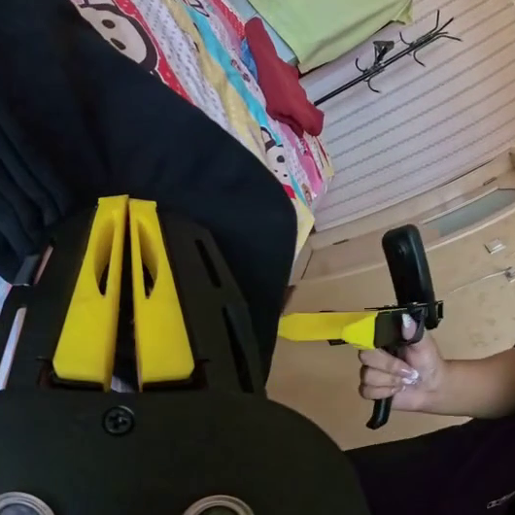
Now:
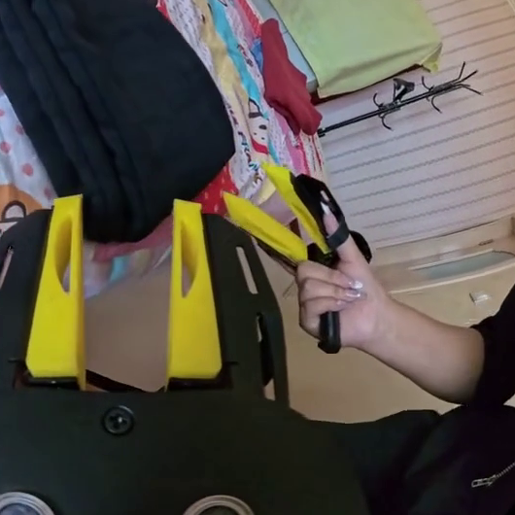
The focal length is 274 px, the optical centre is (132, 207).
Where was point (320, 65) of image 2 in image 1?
[297, 41]
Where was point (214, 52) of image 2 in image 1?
[219, 90]
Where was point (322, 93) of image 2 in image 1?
[303, 69]
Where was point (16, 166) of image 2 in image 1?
hidden
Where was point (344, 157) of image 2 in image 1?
[336, 126]
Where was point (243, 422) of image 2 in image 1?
on the gripper
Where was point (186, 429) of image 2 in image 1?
on the gripper
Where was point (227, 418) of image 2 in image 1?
on the gripper
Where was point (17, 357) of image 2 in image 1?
on the gripper
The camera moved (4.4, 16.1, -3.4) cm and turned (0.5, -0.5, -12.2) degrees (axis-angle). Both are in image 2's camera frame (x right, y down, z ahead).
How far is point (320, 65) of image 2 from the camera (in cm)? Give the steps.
In image 1: (297, 41)
Lens distortion: too large to triangulate
Depth ≈ 170.7 cm
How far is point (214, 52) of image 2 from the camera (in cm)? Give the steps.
In image 1: (219, 90)
Lens distortion: too large to triangulate
Depth ≈ 56.2 cm
